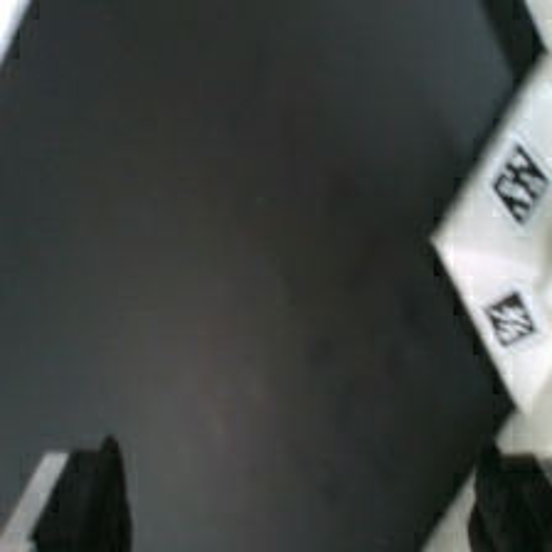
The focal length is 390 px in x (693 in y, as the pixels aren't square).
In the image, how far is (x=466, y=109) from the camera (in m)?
0.23

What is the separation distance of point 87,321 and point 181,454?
2.86 inches

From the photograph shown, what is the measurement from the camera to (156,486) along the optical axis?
0.819 ft

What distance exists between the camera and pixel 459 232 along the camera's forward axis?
0.23m

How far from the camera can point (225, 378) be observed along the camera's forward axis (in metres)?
0.24

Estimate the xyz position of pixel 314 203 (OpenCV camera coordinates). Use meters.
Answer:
(0.020, -0.023, 0.230)

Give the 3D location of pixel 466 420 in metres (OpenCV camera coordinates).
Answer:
(0.122, 0.054, 0.254)

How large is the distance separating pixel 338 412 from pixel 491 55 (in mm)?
149

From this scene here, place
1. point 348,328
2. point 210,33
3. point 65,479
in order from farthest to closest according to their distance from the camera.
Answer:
point 348,328 > point 210,33 > point 65,479

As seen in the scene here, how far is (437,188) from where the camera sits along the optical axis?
0.764 feet

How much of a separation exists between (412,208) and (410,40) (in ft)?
0.18

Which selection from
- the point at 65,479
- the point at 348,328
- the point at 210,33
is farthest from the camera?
the point at 348,328

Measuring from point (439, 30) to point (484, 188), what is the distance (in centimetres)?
5.7

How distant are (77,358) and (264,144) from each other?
0.14 m

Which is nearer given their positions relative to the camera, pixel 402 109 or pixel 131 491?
pixel 402 109

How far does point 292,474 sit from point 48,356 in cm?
15.5

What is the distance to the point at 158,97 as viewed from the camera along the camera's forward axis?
21.8 cm

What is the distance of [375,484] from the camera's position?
10.13 inches

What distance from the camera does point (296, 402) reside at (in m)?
0.25

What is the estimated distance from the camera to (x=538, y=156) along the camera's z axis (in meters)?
0.22

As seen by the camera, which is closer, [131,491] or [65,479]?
[65,479]

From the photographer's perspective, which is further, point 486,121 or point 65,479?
point 486,121

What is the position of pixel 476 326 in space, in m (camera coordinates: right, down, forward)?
(0.123, 0.019, 0.244)
